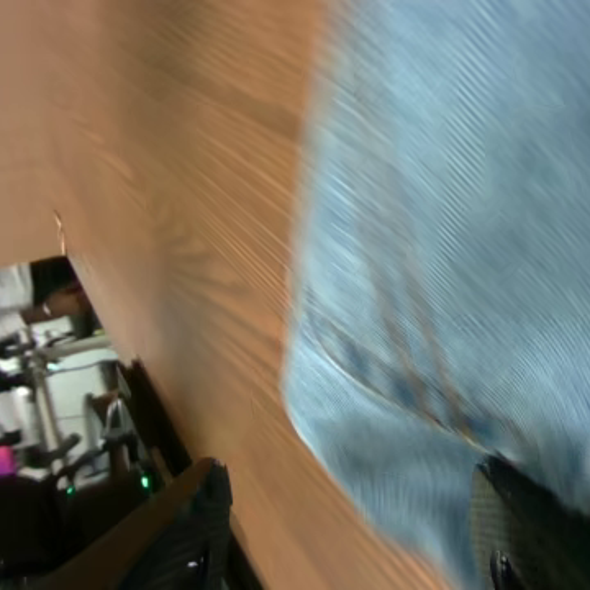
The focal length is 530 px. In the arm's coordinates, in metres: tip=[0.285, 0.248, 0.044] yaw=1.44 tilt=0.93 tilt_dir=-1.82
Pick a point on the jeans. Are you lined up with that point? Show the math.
Jeans: at (589, 261)
Where the gripper would land if lowered vertically: (534, 394)
Offset right in the picture: about 0.007 m
Offset up in the picture: about 0.035 m
Picture right, in the arm's axes = (cos(yaw), sin(yaw)) = (cos(1.44), sin(1.44)) = (0.130, 0.991)
Picture up, in the arm's axes = (-sin(yaw), cos(yaw)) = (-0.991, 0.130)
Move = offset right * picture right + offset up * picture up = 0.007 * (0.130, 0.991) + 0.035 * (-0.991, 0.130) = (-0.034, 0.011) m
Target = tip + move = (0.285, 0.248) + (-0.034, 0.011) = (0.251, 0.259) m
Distance to move = sqrt((-0.034)^2 + 0.011^2) = 0.036 m
Lined up (within 0.02 m)? 0.036 >= 0.02, so no
